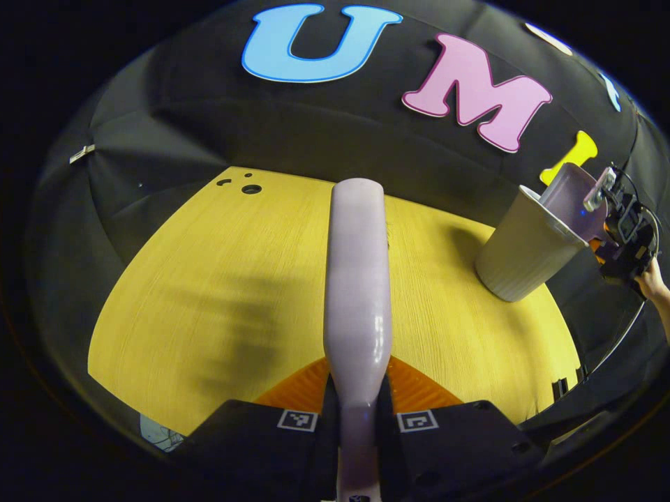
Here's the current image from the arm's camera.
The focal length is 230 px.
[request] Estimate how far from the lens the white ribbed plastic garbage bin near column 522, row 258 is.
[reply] Its depth is about 33.6 centimeters.
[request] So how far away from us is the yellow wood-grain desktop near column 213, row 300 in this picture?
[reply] Somewhere near 30.2 centimeters.
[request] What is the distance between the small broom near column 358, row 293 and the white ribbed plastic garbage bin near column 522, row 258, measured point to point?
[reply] Roughly 43.1 centimeters in a straight line.
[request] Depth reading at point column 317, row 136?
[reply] 49.9 centimeters, roughly.
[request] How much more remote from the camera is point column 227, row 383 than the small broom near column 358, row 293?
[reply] About 10.4 centimeters further away.
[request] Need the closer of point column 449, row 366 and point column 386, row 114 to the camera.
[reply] Point column 449, row 366 is closer.
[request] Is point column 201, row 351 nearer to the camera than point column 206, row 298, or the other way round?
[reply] Point column 201, row 351.
